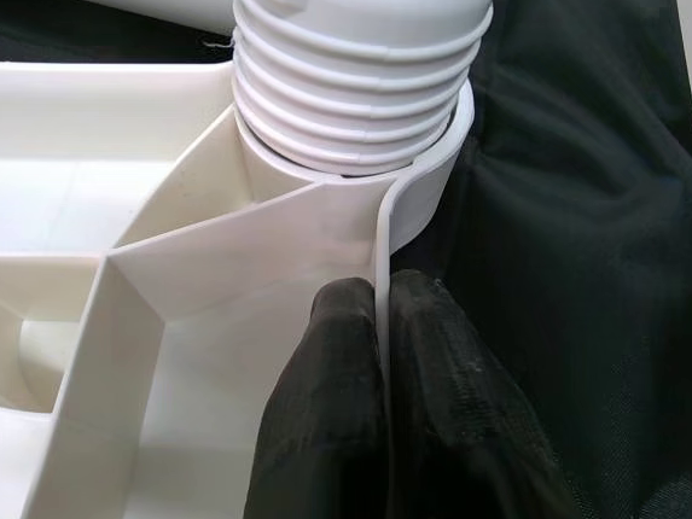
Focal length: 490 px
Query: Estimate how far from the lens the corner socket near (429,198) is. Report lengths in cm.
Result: Around 13 centimeters.
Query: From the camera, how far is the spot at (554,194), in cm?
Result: Roughly 14 centimeters.
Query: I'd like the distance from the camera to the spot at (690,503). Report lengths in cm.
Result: Its depth is about 10 centimeters.
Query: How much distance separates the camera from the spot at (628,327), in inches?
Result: 5 inches from the camera.
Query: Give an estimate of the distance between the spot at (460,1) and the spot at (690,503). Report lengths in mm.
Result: Straight line: 108 millimeters.
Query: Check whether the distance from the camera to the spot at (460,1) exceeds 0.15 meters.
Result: no
